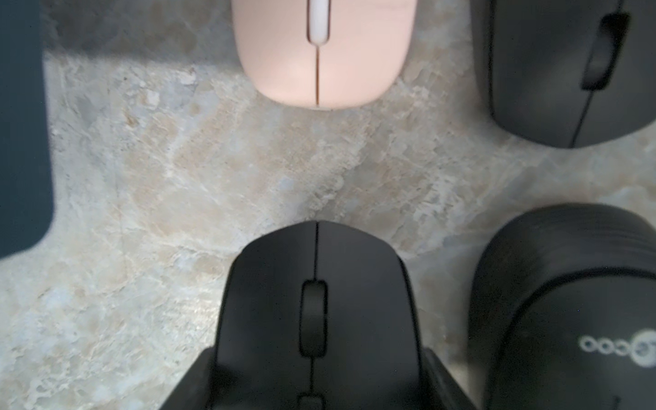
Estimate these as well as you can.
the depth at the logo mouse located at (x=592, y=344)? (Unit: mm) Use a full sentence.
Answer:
In this image, the depth of the logo mouse located at (x=592, y=344) is roughly 84 millimeters.
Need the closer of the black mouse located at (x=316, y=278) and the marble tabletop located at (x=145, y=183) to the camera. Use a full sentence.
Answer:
Of the black mouse located at (x=316, y=278) and the marble tabletop located at (x=145, y=183), the shallower in depth is the black mouse.
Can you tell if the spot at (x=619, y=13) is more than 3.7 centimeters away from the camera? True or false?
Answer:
true
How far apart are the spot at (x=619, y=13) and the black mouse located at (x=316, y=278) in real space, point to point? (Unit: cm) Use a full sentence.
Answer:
The distance of the spot at (x=619, y=13) from the black mouse located at (x=316, y=278) is about 10.2 centimeters.
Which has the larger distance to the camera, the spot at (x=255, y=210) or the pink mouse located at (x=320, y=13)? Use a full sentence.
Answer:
Given the spot at (x=255, y=210) and the pink mouse located at (x=320, y=13), the farther one from the lens is the spot at (x=255, y=210).
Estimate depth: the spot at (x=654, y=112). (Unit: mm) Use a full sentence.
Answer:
The camera is separated from the spot at (x=654, y=112) by 87 millimeters.
